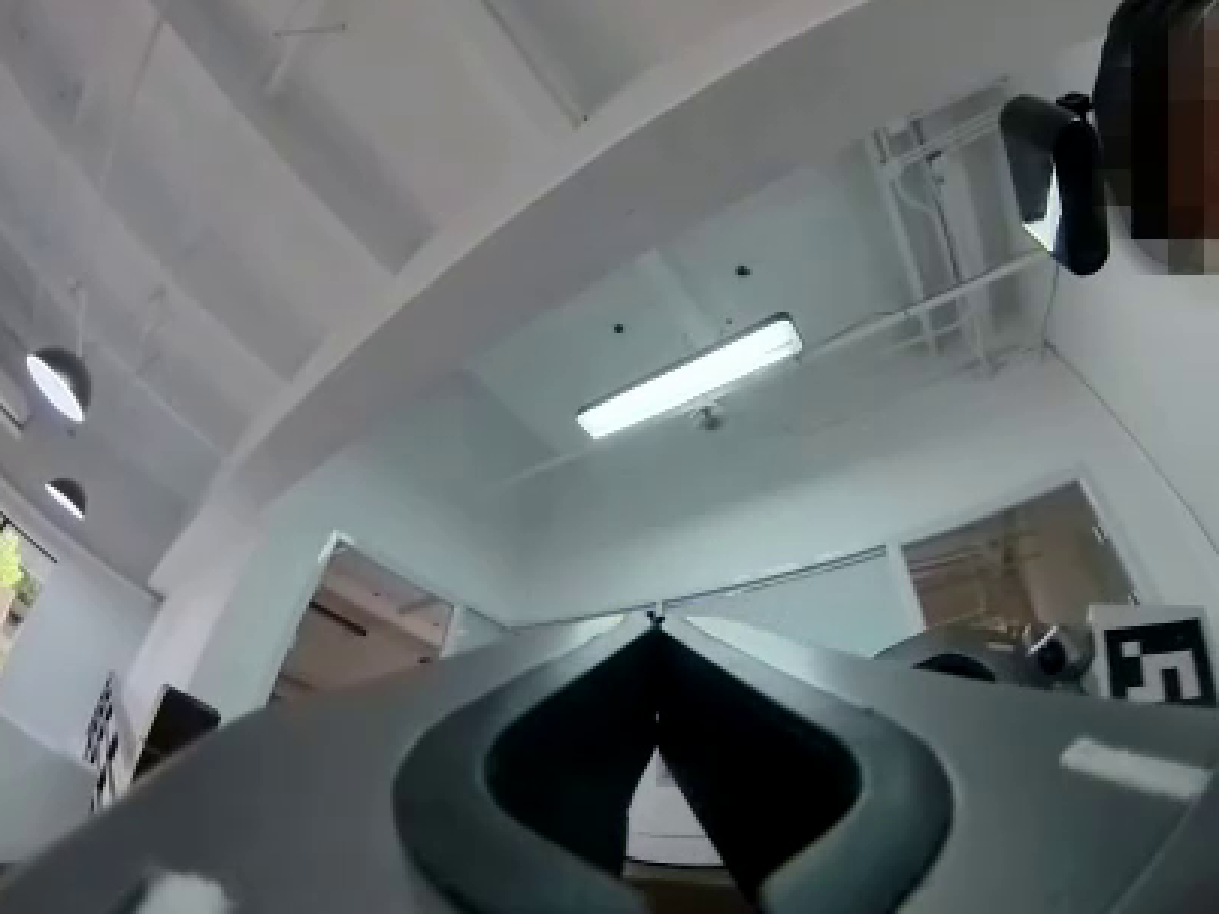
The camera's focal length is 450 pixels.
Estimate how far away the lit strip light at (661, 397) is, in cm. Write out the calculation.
Real size: about 119.0 cm
Opposite edges: (586, 434), (796, 332)
Size in pixels = sqrt((796 - 586)^2 + (434 - 332)^2) = 233 px
Distance from the camera = focal length * real size / size in pixels = 450 * 119.0 / 233 = 229.8 cm
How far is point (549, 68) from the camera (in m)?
1.837
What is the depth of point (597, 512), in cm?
336.6
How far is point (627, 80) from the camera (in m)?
1.883
